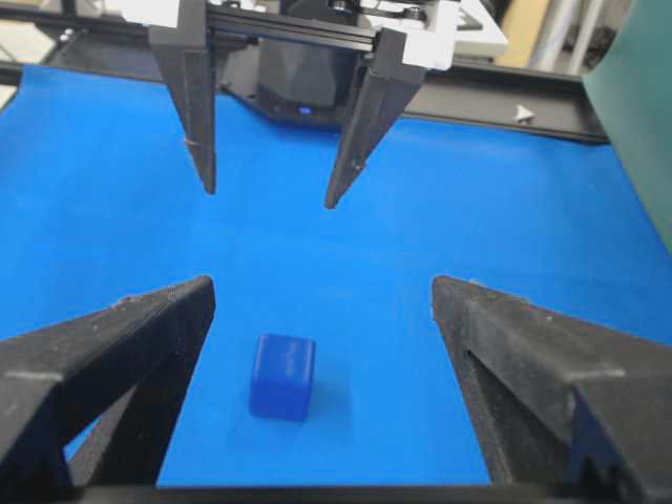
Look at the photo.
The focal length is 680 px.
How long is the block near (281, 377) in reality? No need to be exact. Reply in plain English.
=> Best guess, 5 cm.
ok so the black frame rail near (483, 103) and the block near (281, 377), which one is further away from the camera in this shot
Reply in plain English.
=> The black frame rail.
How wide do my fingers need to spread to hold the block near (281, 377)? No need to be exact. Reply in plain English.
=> Around 4 cm, I'd say.
